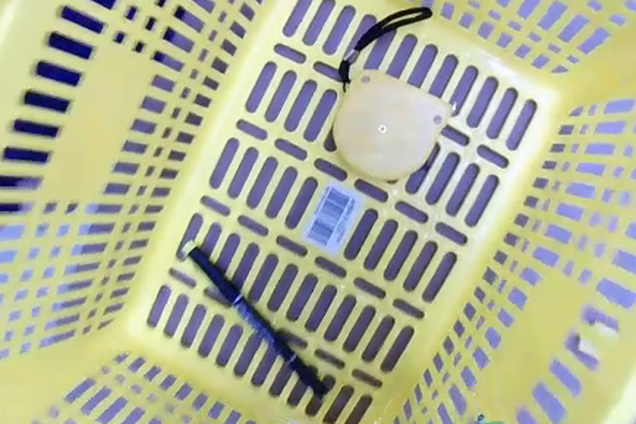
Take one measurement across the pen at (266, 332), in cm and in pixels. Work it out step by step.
Real size ≈ 13.0 cm
Endpoints: (187, 245), (322, 394)
Apparent size = √((322 − 187)² + (394 − 245)²) = 201 px
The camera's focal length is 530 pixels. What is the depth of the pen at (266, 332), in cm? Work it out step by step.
Distance from the camera = focal length × real size ÷ apparent size = 530 × 13.0 ÷ 201 = 34.3 cm
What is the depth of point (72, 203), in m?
0.239
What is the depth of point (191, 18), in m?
0.238
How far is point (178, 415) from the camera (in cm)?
31.4
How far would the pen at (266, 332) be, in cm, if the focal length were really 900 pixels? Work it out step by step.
Distance from the camera = focal length × real size ÷ apparent size = 900 × 13.0 ÷ 201 = 58.2 cm
